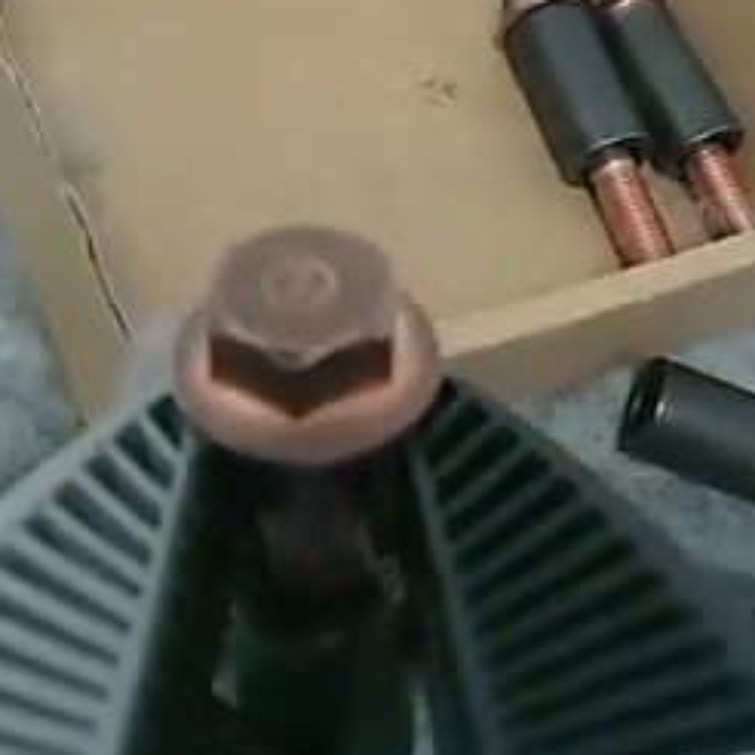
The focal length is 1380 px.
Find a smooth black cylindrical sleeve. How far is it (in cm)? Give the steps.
Pixel: (701, 428)
Edge pixels: (712, 485), (748, 390)
Size in the image = sqrt((748 - 712)^2 + (485 - 390)^2) = 102 px
Real size: about 1.7 cm
Distance from the camera = focal length * real size / size in the image = 1380 * 1.7 / 102 = 23.0 cm
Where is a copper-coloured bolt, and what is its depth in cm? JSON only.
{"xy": [689, 115], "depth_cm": 26.7}
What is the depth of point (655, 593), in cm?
9.1
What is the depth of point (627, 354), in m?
0.228
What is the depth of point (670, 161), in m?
0.269
